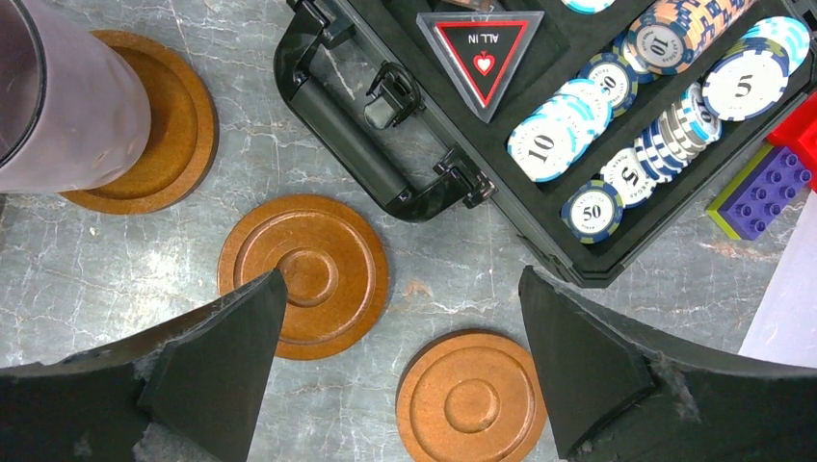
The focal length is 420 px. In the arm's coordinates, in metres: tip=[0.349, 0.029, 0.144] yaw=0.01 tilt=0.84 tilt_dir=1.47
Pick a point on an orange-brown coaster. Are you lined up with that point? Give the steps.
Orange-brown coaster: at (304, 236)
Spot straight below the gripper: (381, 247)
Offset right in the image: about -0.050 m
Offset up in the image: about 0.007 m
Image right, in the arm's axes = (cos(yaw), sin(yaw)) = (cos(0.01), sin(0.01)) = (1.000, 0.010)
Image up, in the arm's axes = (-sin(yaw), cos(yaw)) = (-0.010, 1.000)
Move = offset right * image right + offset up * image up = -0.050 * (1.000, 0.010) + 0.007 * (-0.010, 1.000) = (-0.050, 0.007) m
New position = tip + move = (0.349, 0.029) + (-0.050, 0.007) = (0.299, 0.036) m
Distance to move = sqrt((-0.050)^2 + 0.007^2) = 0.050 m
Lined up (within 0.02 m)? 0.050 >= 0.02, so no
